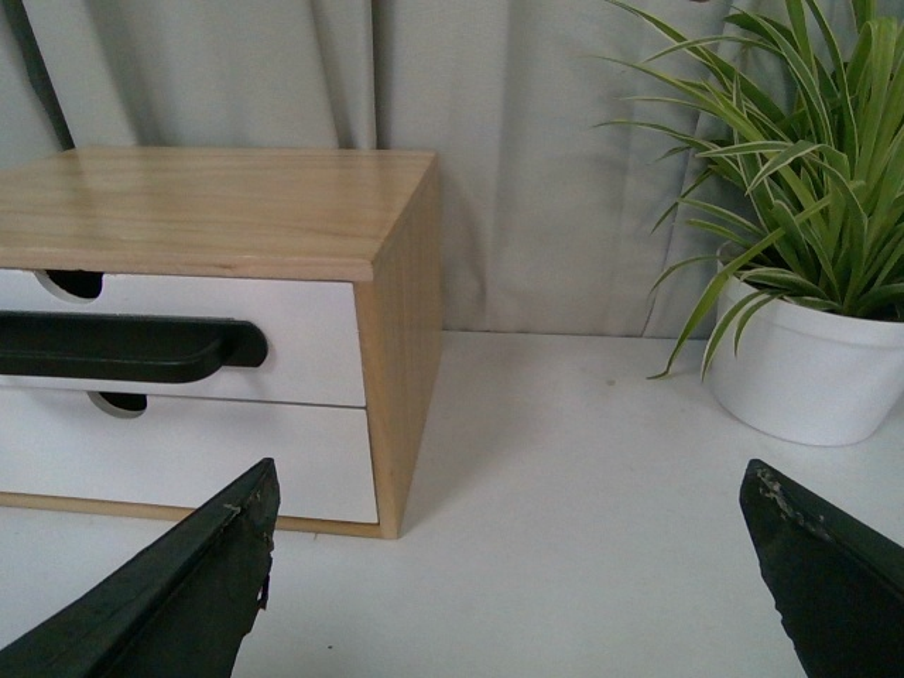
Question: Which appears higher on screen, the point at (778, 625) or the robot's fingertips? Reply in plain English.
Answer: The robot's fingertips are higher in the photo.

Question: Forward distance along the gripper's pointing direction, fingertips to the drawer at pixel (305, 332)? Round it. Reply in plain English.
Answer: 0.19 metres ahead.

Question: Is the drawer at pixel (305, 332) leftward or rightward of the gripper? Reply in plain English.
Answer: The drawer at pixel (305, 332)? left.

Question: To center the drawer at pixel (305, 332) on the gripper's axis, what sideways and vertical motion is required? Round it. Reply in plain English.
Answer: Move the gripper 0.09 metres to the left and 0.08 metres down.

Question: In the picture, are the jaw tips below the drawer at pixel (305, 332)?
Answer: Yes.

